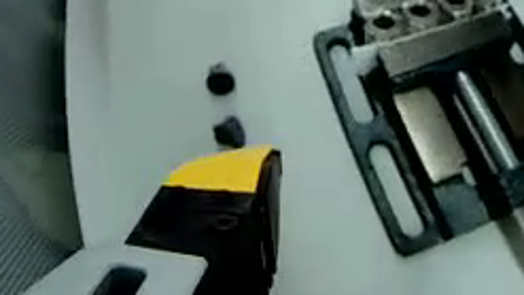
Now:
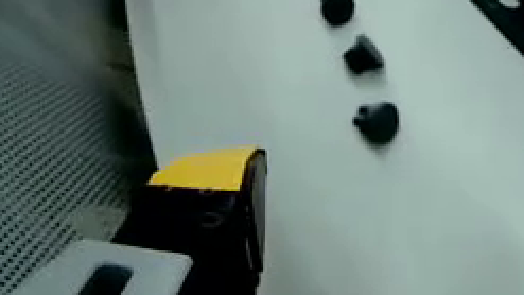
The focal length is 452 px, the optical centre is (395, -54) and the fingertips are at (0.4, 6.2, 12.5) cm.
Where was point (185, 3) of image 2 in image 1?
[110, 41]
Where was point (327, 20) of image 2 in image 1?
[211, 90]
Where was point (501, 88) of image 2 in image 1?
[331, 190]
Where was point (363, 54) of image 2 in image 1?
[227, 133]
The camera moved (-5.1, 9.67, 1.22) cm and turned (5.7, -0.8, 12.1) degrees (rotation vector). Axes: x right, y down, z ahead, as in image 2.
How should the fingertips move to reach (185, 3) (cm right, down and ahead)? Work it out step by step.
Same point in image 1: (110, 41)
Lens distortion: too large to triangulate
Depth ~ 25.8 cm
Right of the camera ~ -13.0 cm
Down from the camera ~ 3.5 cm
From the fingertips = (right, down, depth) - fingertips = (-13.0, 3.5, 25.8) - (0.4, 6.2, 12.5) = (-13.4, -2.7, 13.3) cm
If I closed now, would that point be between the fingertips? no
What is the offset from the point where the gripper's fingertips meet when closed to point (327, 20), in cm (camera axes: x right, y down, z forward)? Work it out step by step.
Same point in image 1: (211, 90)
Lens distortion: too large to triangulate
Depth ~ 23.0 cm
Right of the camera = (x - centre x) * depth / focal length = (327 - 395) * 23.0 / 452 = -3.5 cm
Down from the camera = (y - centre y) * depth / focal length = (20 - (-54)) * 23.0 / 452 = 3.8 cm
From the fingertips = (right, down, depth) - fingertips = (-3.5, 3.8, 23.0) - (0.4, 6.2, 12.5) = (-3.9, -2.4, 10.5) cm
If I closed now, would that point be between the fingertips? no
